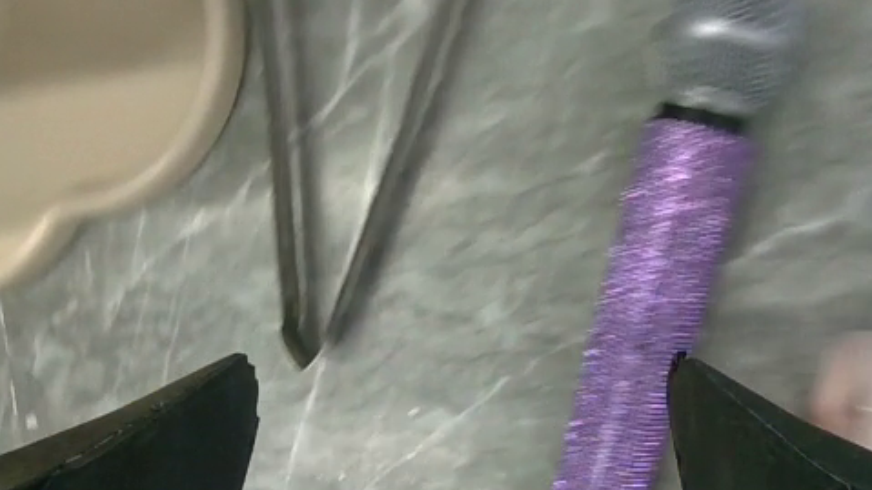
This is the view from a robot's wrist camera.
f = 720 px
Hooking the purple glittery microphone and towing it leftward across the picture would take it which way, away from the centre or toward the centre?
toward the centre
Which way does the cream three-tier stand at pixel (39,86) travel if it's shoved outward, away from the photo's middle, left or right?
left
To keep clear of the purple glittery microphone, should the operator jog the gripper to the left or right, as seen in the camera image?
left
